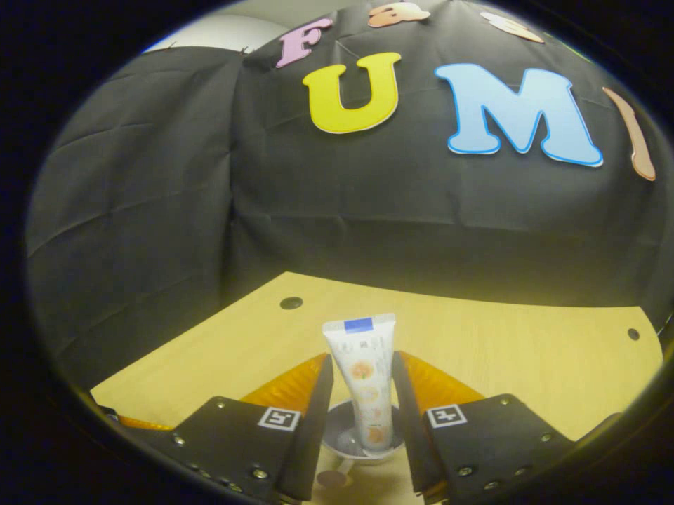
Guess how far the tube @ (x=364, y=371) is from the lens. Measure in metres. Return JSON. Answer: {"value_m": 0.115}
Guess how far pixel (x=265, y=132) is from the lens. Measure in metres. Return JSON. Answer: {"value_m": 0.642}
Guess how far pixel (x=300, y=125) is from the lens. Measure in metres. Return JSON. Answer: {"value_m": 0.585}
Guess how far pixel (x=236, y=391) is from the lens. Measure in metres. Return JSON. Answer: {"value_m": 0.250}
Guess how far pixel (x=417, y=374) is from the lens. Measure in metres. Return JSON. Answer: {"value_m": 0.103}
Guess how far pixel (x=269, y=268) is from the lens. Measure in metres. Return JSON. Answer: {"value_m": 0.772}
